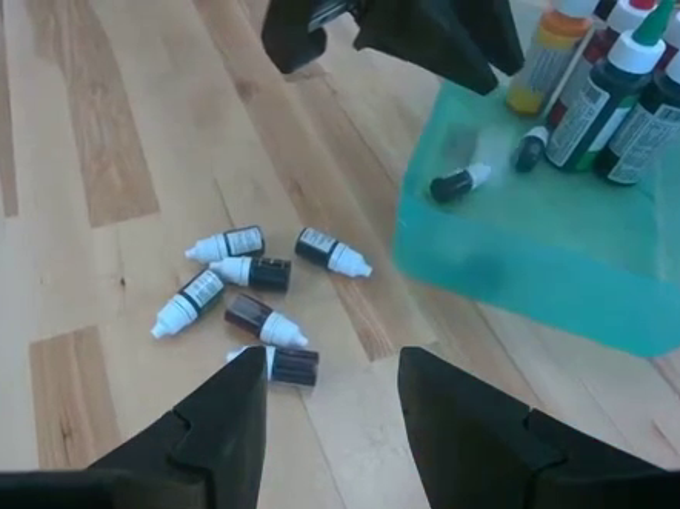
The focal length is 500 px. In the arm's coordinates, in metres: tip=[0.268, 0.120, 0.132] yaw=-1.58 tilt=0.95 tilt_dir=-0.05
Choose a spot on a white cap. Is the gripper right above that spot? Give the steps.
White cap: pixel (480, 174)
Where the gripper would land: (289, 496)
Gap right in the picture ≈ 0.139 m
Gap up in the picture ≈ 0.215 m
Picture right, in the arm's axes = (cos(yaw), sin(yaw)) = (cos(-1.58), sin(-1.58)) = (-0.009, -1.000)
Picture up, in the arm's axes = (-sin(yaw), cos(yaw)) = (1.000, -0.009)
Move = gap right * picture right + gap up * picture up = 0.139 * (-0.009, -1.000) + 0.215 * (1.000, -0.009) = (0.214, -0.141) m
New position = tip + move = (0.268, 0.120) + (0.214, -0.141) = (0.482, -0.021) m
Distance to move = sqrt(0.214^2 + (-0.141)^2) = 0.256 m
Lined up (within 0.02 m)? 0.256 >= 0.02, so no
